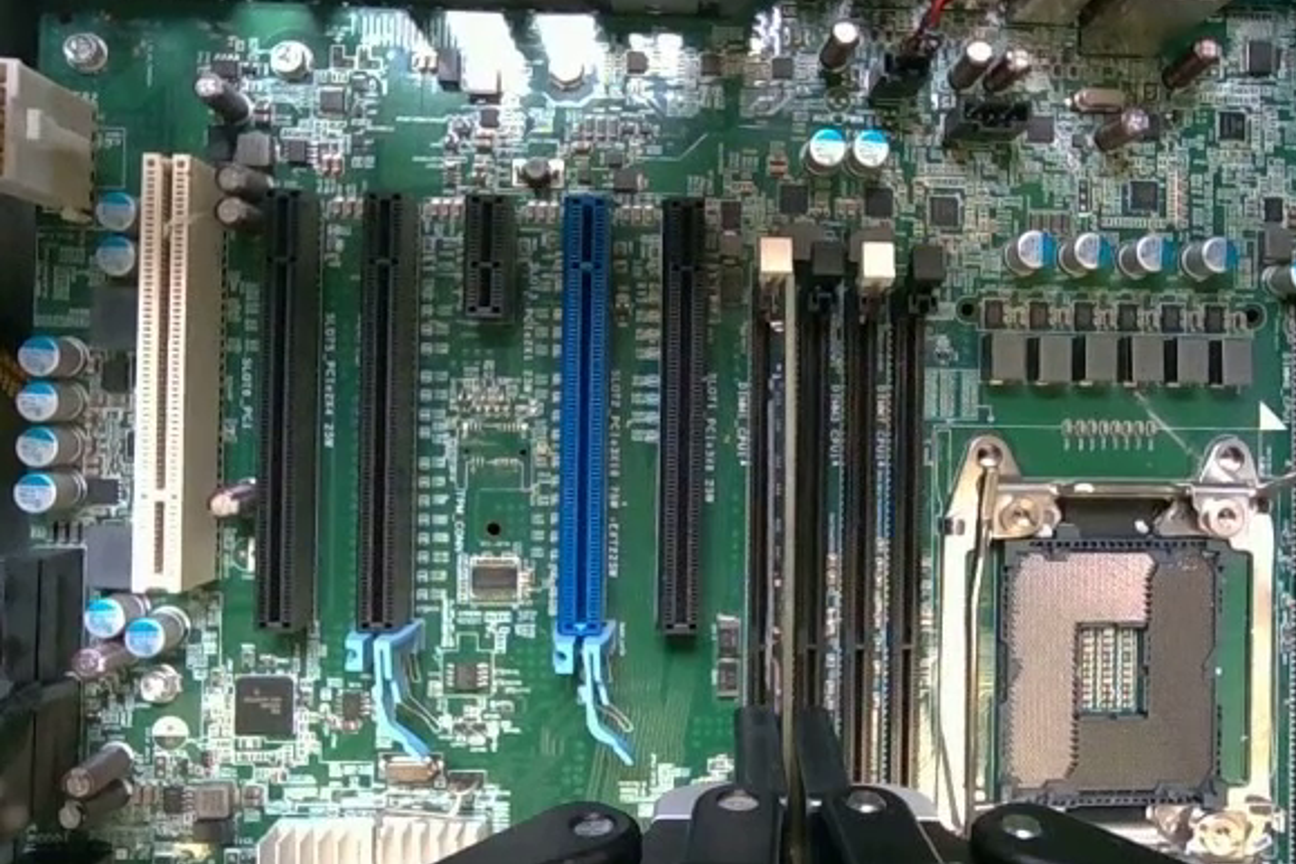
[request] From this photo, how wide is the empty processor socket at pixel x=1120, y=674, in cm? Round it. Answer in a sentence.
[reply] The width across the empty processor socket at pixel x=1120, y=674 works out to 5 centimetres.
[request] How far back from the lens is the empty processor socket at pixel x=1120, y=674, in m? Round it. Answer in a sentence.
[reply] The distance between the lens and the empty processor socket at pixel x=1120, y=674 is 0.20 metres.
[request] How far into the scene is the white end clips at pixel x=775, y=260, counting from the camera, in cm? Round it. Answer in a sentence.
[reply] The distance from the camera to the white end clips at pixel x=775, y=260 is 17 centimetres.
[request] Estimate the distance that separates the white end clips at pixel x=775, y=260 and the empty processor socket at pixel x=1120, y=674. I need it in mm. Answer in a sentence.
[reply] The distance from the white end clips at pixel x=775, y=260 to the empty processor socket at pixel x=1120, y=674 is 120 millimetres.
